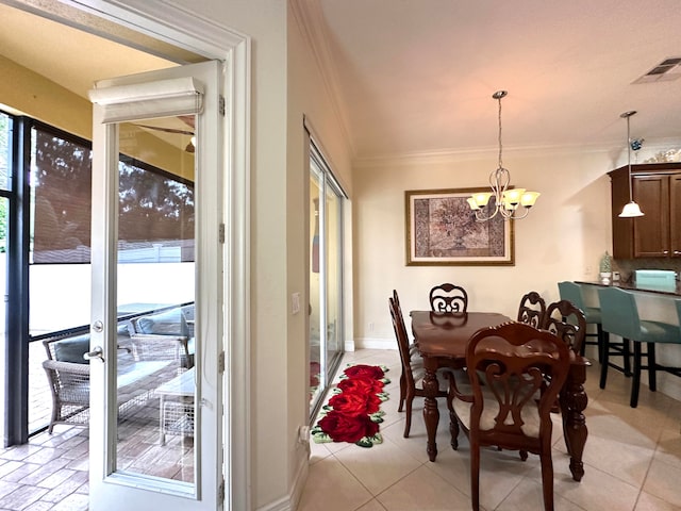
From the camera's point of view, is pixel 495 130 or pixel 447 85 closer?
pixel 447 85

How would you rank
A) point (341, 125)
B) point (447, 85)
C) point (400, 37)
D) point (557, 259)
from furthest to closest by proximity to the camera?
1. point (557, 259)
2. point (341, 125)
3. point (447, 85)
4. point (400, 37)

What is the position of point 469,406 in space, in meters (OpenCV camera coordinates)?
(0.76, 0.89, 1.69)

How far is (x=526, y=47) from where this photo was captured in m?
2.05

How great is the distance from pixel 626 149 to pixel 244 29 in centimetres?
491

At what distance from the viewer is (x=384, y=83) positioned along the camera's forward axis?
2496 mm

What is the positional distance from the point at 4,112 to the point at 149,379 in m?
2.10

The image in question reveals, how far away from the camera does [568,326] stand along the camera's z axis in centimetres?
191

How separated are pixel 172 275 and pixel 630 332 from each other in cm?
373

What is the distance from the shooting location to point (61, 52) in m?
1.85

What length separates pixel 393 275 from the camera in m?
4.27

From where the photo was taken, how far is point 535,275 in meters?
3.93

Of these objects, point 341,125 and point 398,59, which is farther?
point 341,125

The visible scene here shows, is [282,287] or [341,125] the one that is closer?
[282,287]

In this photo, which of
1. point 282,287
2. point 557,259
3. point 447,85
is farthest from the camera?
point 557,259

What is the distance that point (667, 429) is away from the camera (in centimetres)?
221

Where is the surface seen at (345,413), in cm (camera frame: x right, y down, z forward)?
(4, 136, 246)

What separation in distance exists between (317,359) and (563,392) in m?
2.02

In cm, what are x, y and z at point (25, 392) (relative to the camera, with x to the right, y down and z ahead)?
(-226, 98, 205)

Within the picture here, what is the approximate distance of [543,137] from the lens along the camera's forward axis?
3.67m

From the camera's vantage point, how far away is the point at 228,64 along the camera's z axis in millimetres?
1341

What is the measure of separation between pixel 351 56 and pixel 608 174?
3877 mm

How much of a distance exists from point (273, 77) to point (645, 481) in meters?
3.11
